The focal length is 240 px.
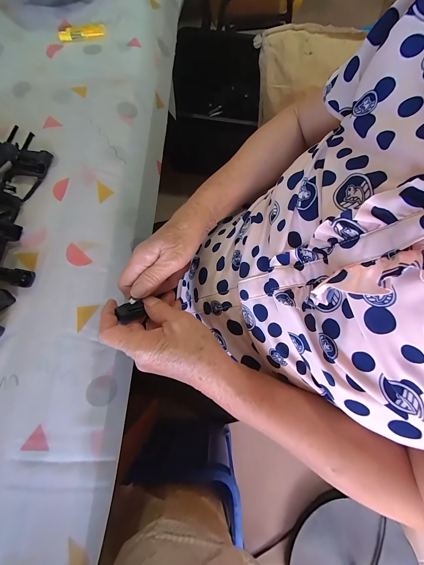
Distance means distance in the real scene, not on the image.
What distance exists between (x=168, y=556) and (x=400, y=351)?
29.2cm

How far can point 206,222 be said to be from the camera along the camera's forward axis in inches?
10.66

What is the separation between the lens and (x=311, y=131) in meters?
0.277

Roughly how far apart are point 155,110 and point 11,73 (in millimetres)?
233

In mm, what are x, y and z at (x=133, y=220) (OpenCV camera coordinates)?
(-115, -98, 349)

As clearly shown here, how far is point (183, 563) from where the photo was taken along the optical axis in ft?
0.877

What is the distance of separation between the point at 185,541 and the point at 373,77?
0.459 meters

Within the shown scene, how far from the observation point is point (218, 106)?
0.851 metres

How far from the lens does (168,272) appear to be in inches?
10.35

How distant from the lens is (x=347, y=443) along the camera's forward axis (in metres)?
0.235

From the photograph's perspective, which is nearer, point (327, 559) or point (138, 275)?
point (138, 275)

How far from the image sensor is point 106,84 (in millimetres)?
370

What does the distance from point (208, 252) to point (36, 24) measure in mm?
549

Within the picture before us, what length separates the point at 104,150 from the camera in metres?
0.350

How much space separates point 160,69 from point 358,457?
654mm

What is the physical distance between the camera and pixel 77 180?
346mm

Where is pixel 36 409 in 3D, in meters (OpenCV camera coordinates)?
(-0.191, 0.131, 0.293)

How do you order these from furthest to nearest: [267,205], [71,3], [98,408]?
[71,3], [98,408], [267,205]

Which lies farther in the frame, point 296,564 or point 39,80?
point 296,564

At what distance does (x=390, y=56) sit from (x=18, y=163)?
1.474 feet

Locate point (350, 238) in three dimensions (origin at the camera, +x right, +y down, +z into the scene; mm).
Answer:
(97, -33, 160)

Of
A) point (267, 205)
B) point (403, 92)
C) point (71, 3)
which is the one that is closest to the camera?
point (403, 92)

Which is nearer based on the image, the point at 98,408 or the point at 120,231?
the point at 98,408
